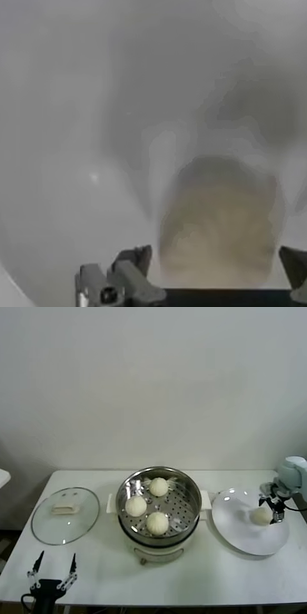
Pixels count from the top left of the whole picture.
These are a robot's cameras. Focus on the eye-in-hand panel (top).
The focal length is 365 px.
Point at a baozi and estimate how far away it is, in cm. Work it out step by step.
Position in the image: (219, 224)
Edge pixels: (160, 221), (282, 221)
Size in the image = 282 − 160 = 122 px
Real size ≈ 8.6 cm
Distance from the camera = focal length × real size ÷ size in the image = 365 × 8.6 ÷ 122 = 25.7 cm
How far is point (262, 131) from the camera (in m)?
0.252
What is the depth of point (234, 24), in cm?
23.6
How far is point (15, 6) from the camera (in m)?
0.208
